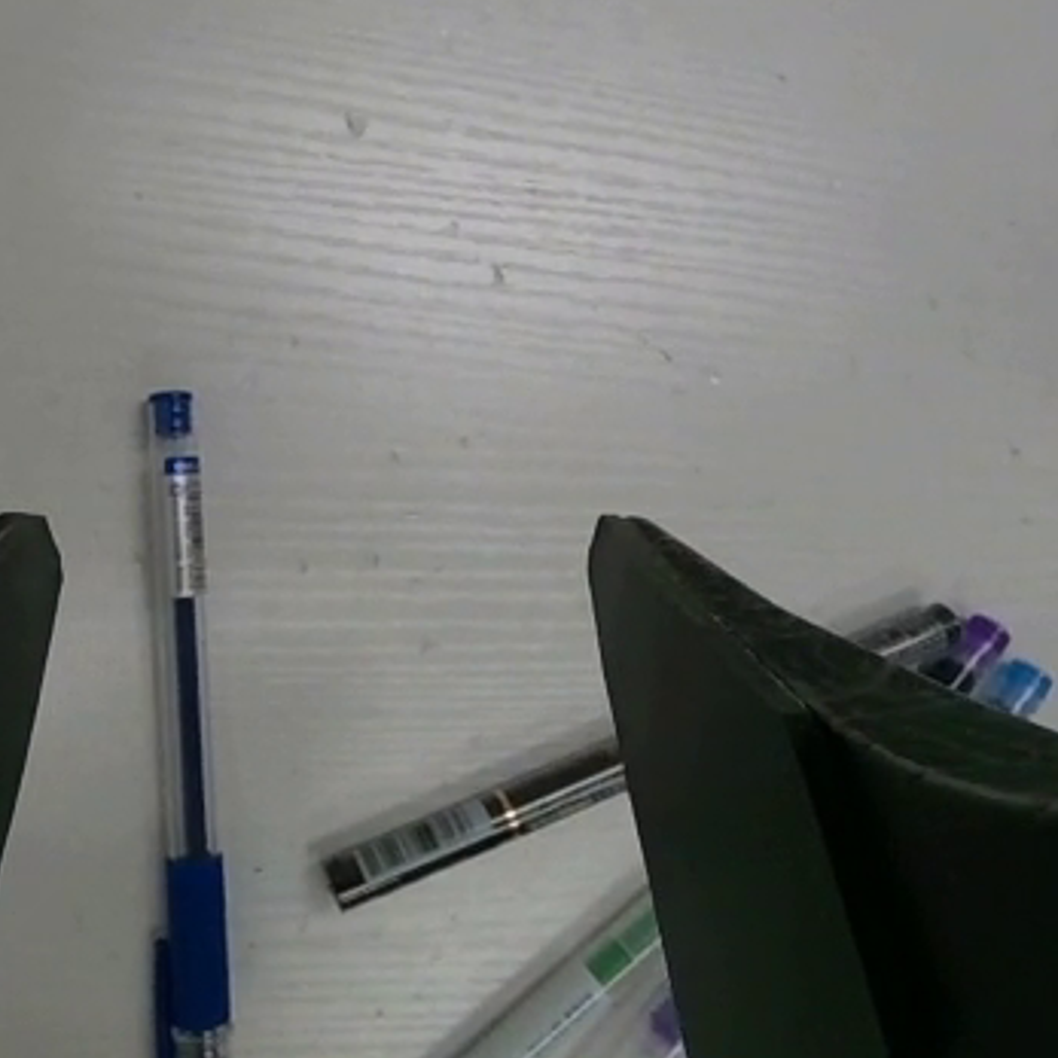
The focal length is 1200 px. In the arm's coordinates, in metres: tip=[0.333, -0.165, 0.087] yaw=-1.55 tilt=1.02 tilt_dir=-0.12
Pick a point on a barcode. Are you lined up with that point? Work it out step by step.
Barcode: at (388, 855)
Spot straight below the gripper: (239, 547)
Error right in the picture ~ 0.028 m
Error up in the picture ~ -0.057 m
Picture right, in the arm's axes = (cos(yaw), sin(yaw)) = (cos(-1.55), sin(-1.55)) = (0.021, -1.000)
Picture up, in the arm's axes = (-sin(yaw), cos(yaw)) = (1.000, 0.021)
Move = error right * picture right + error up * picture up = 0.028 * (0.021, -1.000) + (-0.057) * (1.000, 0.021) = (-0.056, -0.029) m
Target = tip + move = (0.333, -0.165) + (-0.056, -0.029) = (0.277, -0.194) m
Length of the move = sqrt((-0.056)**2 + (-0.029)**2) = 0.063 m
Lined up (within 0.02 m)? 0.063 >= 0.02, so no
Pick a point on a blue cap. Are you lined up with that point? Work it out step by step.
Blue cap: at (169, 403)
Spot straight below the gripper: (239, 547)
Error right in the picture ~ -0.013 m
Error up in the picture ~ 0.026 m
Picture right, in the arm's axes = (cos(yaw), sin(yaw)) = (cos(-1.55), sin(-1.55)) = (0.021, -1.000)
Picture up, in the arm's axes = (-sin(yaw), cos(yaw)) = (1.000, 0.021)
Move = error right * picture right + error up * picture up = -0.013 * (0.021, -1.000) + 0.026 * (1.000, 0.021) = (0.026, 0.014) m
Target = tip + move = (0.333, -0.165) + (0.026, 0.014) = (0.359, -0.151) m
Length of the move = sqrt(0.026**2 + 0.014**2) = 0.030 m
Lined up (within 0.02 m)? 0.030 >= 0.02, so no
